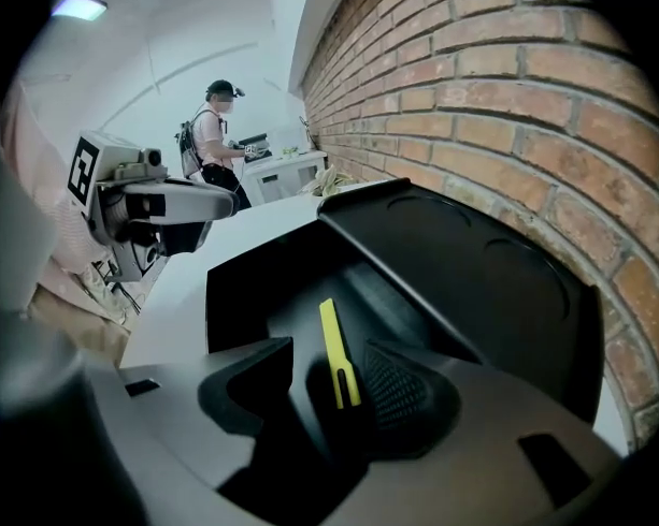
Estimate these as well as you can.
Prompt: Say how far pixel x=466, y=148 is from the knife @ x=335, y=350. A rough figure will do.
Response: About 0.35 meters.

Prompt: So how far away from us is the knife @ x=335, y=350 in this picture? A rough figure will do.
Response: About 0.12 meters.

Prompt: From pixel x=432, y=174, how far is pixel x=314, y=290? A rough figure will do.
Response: About 0.34 meters.

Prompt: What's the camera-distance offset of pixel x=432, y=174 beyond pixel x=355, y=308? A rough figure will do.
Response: About 0.13 meters.

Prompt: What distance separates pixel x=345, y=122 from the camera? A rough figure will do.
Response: About 0.59 meters.

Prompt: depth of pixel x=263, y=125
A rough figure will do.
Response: About 1.36 meters.

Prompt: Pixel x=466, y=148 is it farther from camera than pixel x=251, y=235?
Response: Nope.

